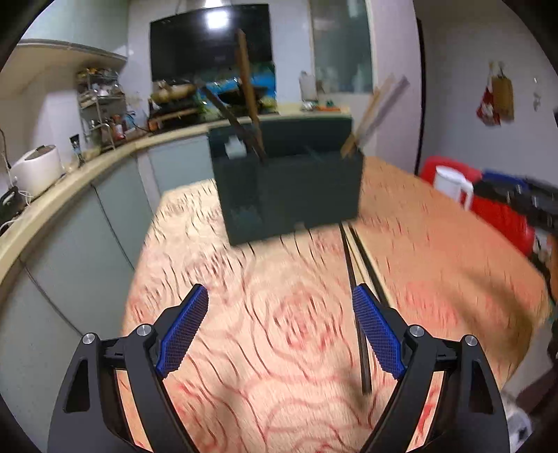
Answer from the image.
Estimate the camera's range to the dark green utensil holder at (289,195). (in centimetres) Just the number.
27.9
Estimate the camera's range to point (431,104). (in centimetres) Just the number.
154.0
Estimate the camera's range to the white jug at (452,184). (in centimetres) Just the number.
58.7
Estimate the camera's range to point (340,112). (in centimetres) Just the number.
109.1
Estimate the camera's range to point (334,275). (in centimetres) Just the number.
24.7
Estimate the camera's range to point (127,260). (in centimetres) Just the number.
74.3
